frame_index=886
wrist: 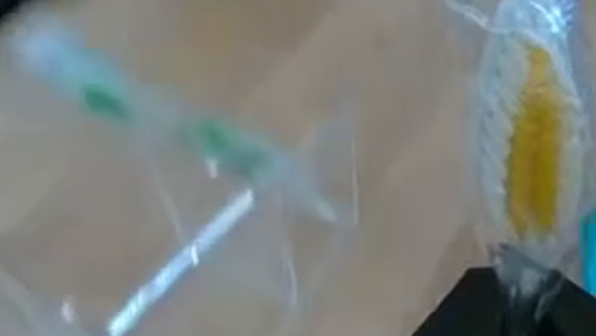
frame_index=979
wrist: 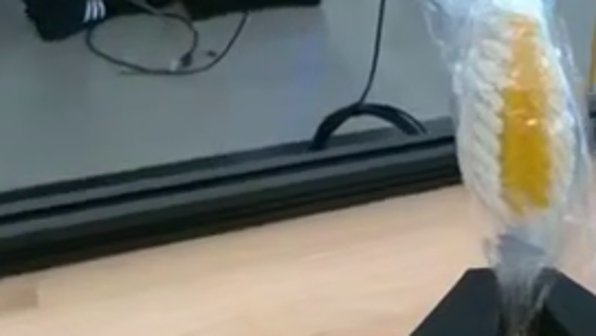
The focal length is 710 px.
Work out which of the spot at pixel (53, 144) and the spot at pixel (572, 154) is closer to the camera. Closer: the spot at pixel (572, 154)
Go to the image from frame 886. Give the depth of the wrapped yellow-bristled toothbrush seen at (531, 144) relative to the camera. Roughly 0.093 m.
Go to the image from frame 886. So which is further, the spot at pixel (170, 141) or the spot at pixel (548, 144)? My answer is the spot at pixel (170, 141).
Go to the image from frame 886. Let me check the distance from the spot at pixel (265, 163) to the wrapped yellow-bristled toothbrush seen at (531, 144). Roughly 0.278 m.
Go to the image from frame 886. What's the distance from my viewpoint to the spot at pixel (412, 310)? Approximately 0.302 m.
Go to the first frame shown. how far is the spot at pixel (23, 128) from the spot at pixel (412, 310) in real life I get 0.227 m.
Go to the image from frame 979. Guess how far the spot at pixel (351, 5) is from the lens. The depth is 2.463 m.
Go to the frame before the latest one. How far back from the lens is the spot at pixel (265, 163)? 0.367 m or so.
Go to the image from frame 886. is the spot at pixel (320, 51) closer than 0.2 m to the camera no
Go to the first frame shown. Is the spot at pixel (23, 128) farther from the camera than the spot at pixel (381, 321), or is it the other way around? The spot at pixel (23, 128), by depth.
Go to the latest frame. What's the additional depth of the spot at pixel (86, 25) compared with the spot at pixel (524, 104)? About 2.181 m further away.
